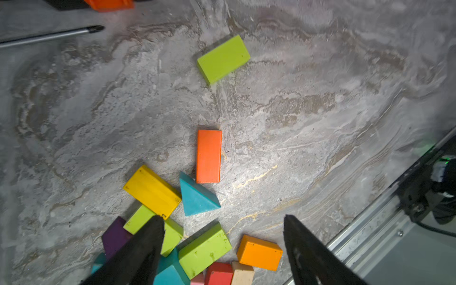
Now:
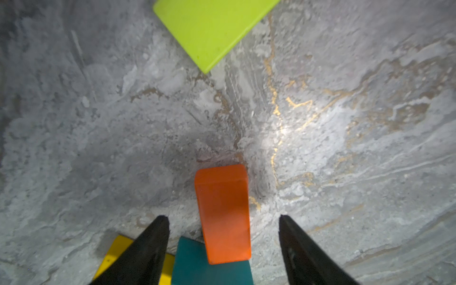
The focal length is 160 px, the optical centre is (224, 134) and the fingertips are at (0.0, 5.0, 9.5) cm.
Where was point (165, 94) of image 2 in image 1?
[190, 90]
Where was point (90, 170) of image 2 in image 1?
[143, 120]
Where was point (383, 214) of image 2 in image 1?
[288, 173]
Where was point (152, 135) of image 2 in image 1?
[180, 107]
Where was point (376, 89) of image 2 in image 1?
[275, 106]
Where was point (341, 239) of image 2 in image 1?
[269, 188]
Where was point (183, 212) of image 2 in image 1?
[185, 154]
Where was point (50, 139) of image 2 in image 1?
[130, 100]
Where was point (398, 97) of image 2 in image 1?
[284, 111]
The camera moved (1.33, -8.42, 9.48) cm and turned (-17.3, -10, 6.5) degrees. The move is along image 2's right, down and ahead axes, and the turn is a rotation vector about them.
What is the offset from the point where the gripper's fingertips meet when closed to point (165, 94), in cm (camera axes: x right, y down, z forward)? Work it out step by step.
Same point in image 1: (190, 90)
Lens distortion: small, but non-square pixels can throw off triangulation
Estimated depth ≈ 8.3 cm
Right of the camera = (x − centre x) × depth ÷ focal length = (165 − 224) × 8.3 ÷ 160 = -3.1 cm
Down from the camera = (y − centre y) × depth ÷ focal length = (94 − 134) × 8.3 ÷ 160 = -2.1 cm
From the fingertips = (right, down, depth) − fingertips = (-3.1, -2.1, 8.3) − (0.0, 5.0, 9.5) = (-3.1, -7.1, -1.2) cm
Between the fingers? no
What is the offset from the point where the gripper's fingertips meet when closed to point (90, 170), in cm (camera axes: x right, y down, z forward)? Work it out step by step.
Same point in image 1: (143, 120)
Lens distortion: small
Corrected for the turn = (143, 120) rotated by (17.3, 10, -6.5) degrees = (168, 79)
Parallax in y = 79 − 170 = -91 px
Pixels from centre = 79 − 134 = -55 px
Depth = (focal length × move down − pixels from centre × move ahead) ÷ parallax = (160 × (-8.42) − (-55) × 9.48) ÷ (-91) = (-1347.2 − (-521.4)) ÷ (-91) = -825.8 ÷ (-91) = 9.1 cm
Right of the camera ≈ -7.6 cm
Down from the camera ≈ 1.9 cm
From the fingertips = (right, down, depth) − fingertips = (-7.6, 1.9, 9.1) − (0.0, 5.0, 9.5) = (-7.6, -3.1, -0.4) cm
Between the fingers? no
